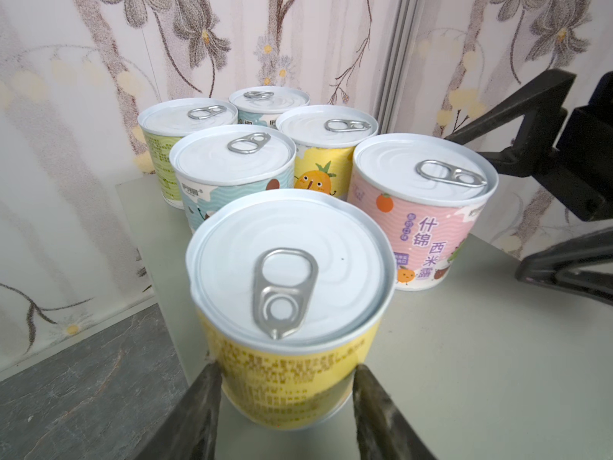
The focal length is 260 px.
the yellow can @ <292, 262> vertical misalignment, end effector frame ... up: 35 millimetres
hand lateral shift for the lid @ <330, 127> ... right: 35 millimetres
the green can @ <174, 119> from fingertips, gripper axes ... left: 84 millimetres, then up: 69 millimetres, then forward: 154 millimetres
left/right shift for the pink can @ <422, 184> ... right: 71 millimetres
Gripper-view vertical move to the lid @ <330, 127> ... up
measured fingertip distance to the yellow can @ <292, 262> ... 39 millimetres
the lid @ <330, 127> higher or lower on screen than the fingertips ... higher
